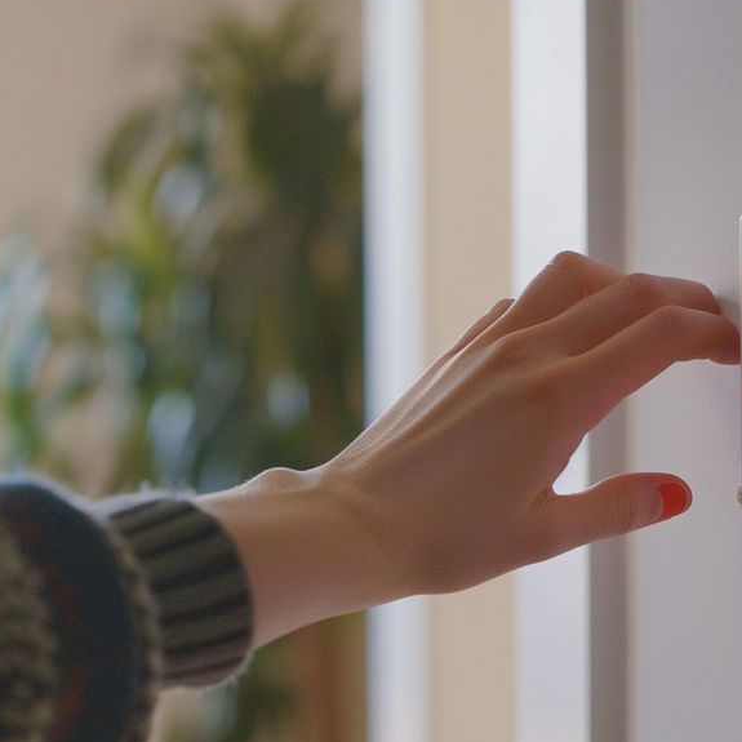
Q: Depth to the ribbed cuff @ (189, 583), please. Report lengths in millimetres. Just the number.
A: 798
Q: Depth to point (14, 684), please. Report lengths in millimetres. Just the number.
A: 716
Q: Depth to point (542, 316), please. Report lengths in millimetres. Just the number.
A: 932
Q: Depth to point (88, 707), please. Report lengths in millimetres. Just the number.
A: 730
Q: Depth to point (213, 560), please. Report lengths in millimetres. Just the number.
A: 812
